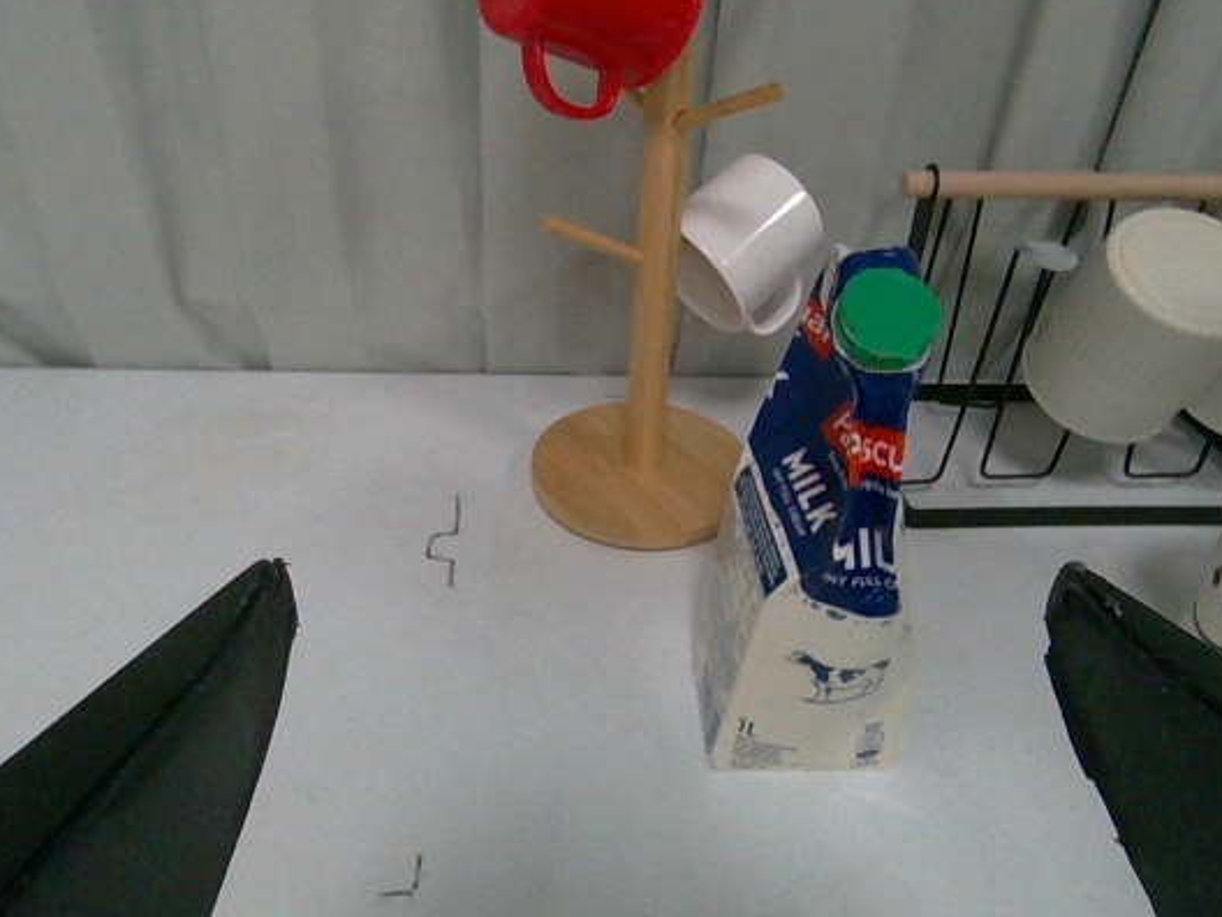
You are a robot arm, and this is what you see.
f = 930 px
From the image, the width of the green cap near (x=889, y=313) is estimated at 3 cm.
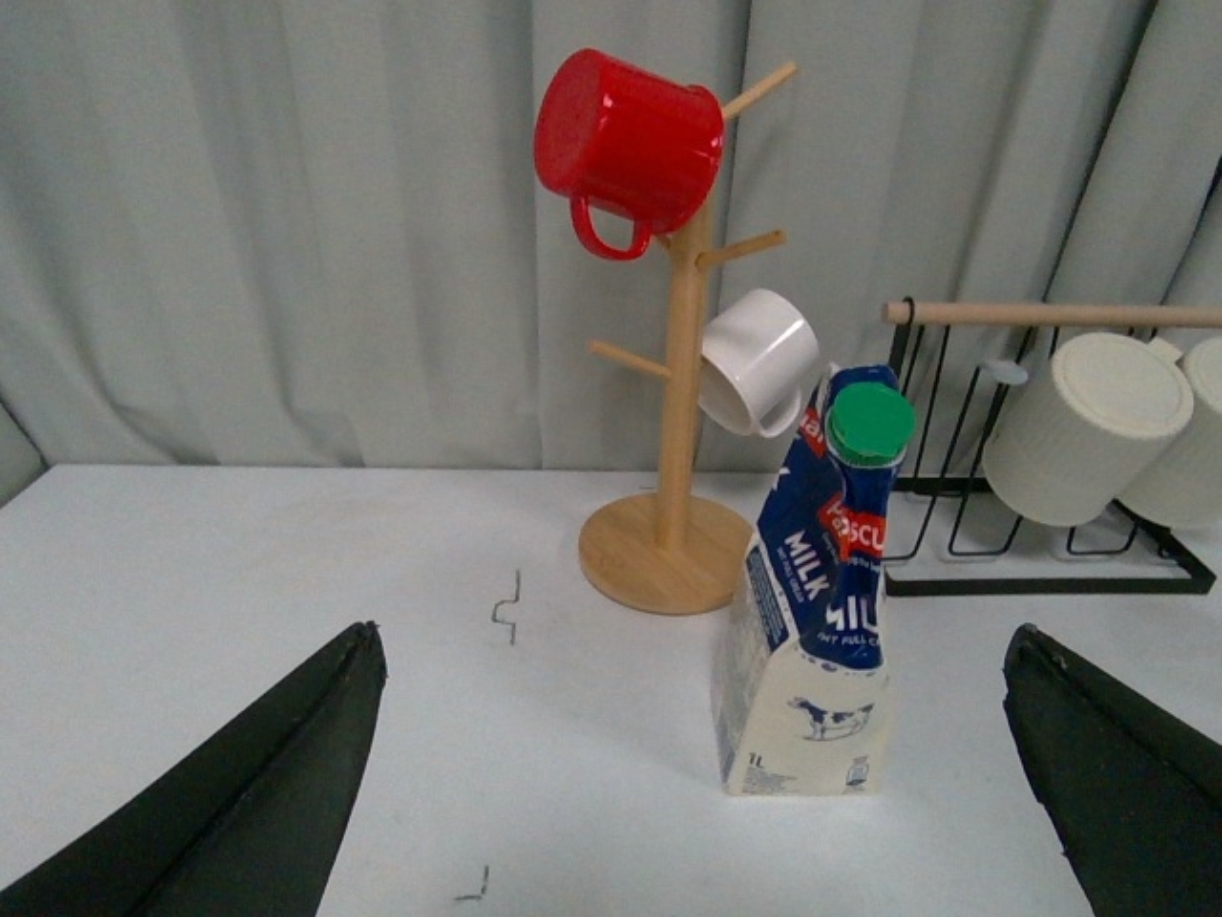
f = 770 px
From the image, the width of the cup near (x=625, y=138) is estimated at 9 cm.
